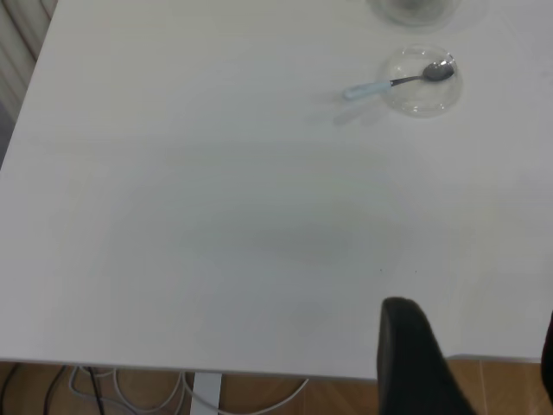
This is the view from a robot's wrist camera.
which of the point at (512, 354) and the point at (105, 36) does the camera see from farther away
the point at (105, 36)

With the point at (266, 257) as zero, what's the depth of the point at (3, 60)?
16 cm

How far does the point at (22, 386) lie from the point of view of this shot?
121 cm

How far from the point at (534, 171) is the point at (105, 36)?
48 cm

